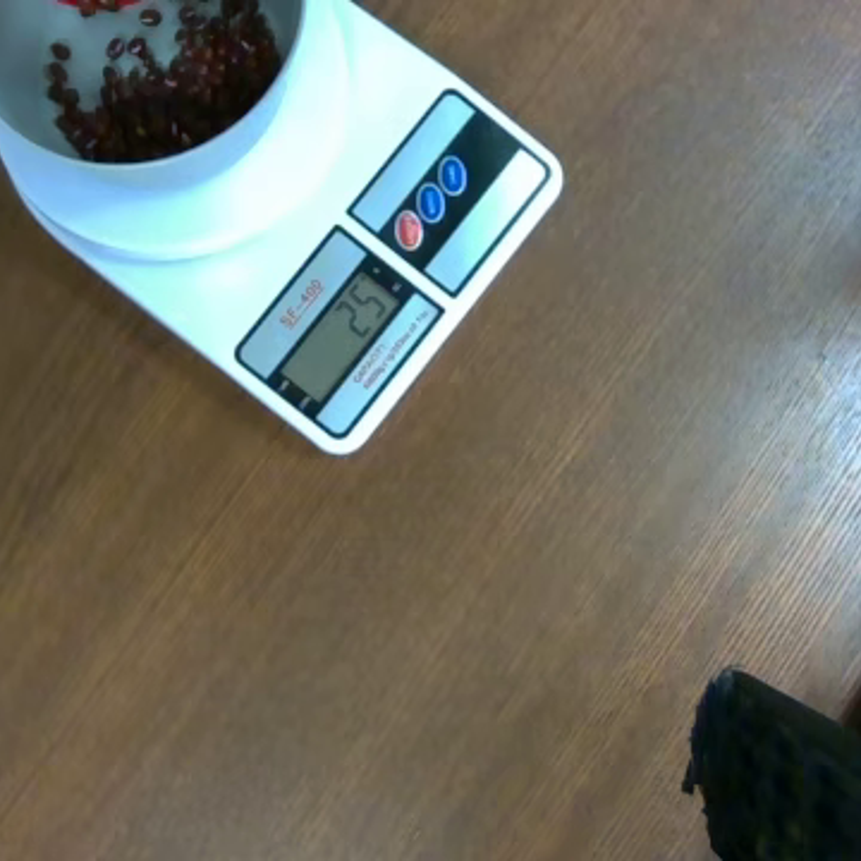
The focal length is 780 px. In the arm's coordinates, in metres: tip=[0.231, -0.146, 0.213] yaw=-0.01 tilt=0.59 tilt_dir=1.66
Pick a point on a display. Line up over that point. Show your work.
Display: pixel (357, 314)
Spot straight below the gripper: (380, 586)
Gap right in the image ≈ -0.008 m
Gap up in the image ≈ 0.109 m
Image right, in the arm's axes = (cos(yaw), sin(yaw)) = (cos(-0.01), sin(-0.01)) = (1.000, -0.010)
Image up, in the arm's axes = (-sin(yaw), cos(yaw)) = (0.010, 1.000)
Move = gap right × image right + gap up × image up = -0.008 × (1.000, -0.010) + 0.109 × (0.010, 1.000) = (-0.007, 0.109) m
Goal = tip + move = (0.231, -0.146) + (-0.007, 0.109) = (0.224, -0.037) m
Distance to move = √((-0.007)² + 0.109²) = 0.109 m
Lined up before the move (within 0.02 m)? 0.109 ≥ 0.02, so no
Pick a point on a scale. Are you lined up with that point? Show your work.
Scale: pixel (321, 259)
Spot straight below the gripper: (380, 586)
Gap right in the image ≈ -0.022 m
Gap up in the image ≈ 0.130 m
Image right, in the arm's axes = (cos(yaw), sin(yaw)) = (cos(-0.01), sin(-0.01)) = (1.000, -0.010)
Image up, in the arm's axes = (-sin(yaw), cos(yaw)) = (0.010, 1.000)
Move = gap right × image right + gap up × image up = -0.022 × (1.000, -0.010) + 0.130 × (0.010, 1.000) = (-0.021, 0.130) m
Goal = tip + move = (0.231, -0.146) + (-0.021, 0.130) = (0.210, -0.016) m
Distance to move = √((-0.021)² + 0.130²) = 0.132 m
Lined up (within 0.02 m)? 0.132 ≥ 0.02, so no
